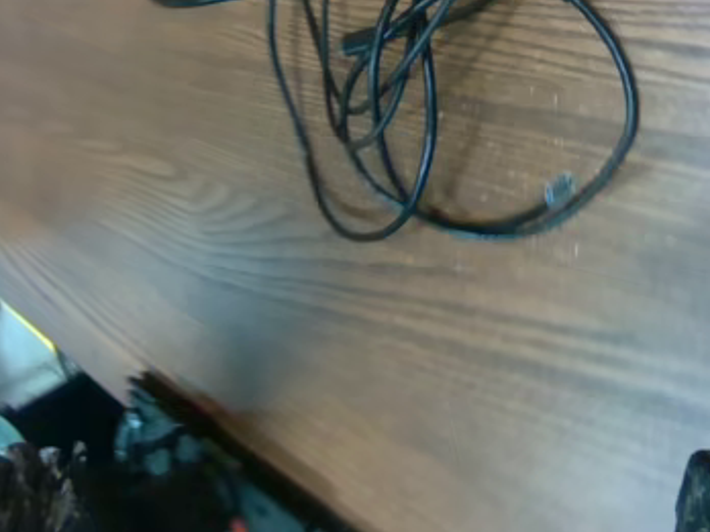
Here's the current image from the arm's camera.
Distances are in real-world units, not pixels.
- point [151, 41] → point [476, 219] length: 0.320 metres
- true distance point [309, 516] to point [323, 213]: 0.219 metres
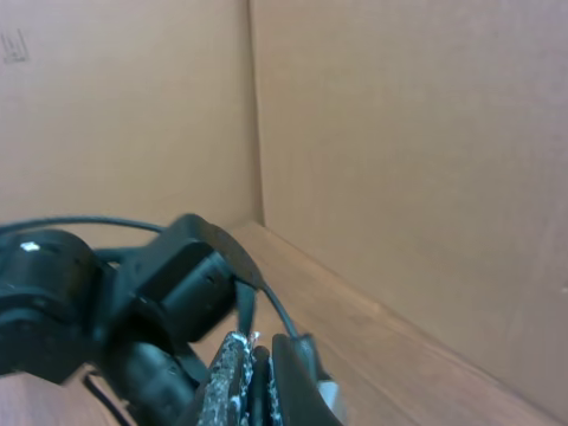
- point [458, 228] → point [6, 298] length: 0.610 metres
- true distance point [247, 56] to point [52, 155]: 0.524 metres
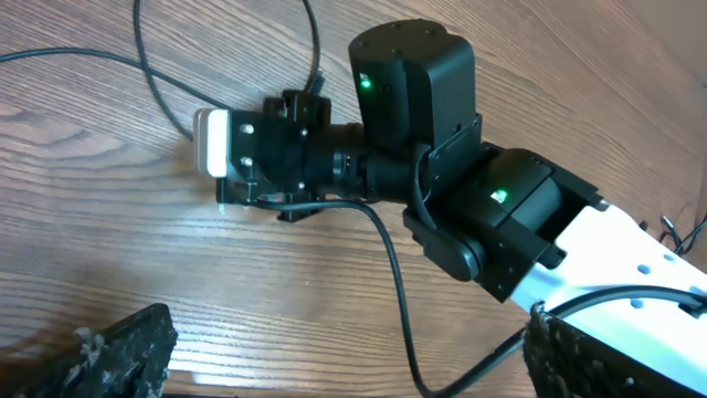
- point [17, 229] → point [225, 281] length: 0.164 metres
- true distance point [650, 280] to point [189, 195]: 0.337 metres
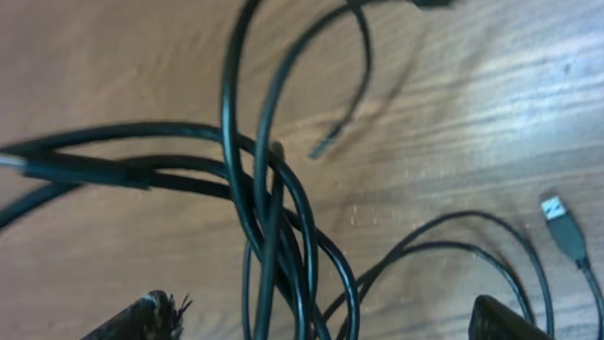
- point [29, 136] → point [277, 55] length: 0.442 metres
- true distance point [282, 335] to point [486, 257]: 0.203 metres
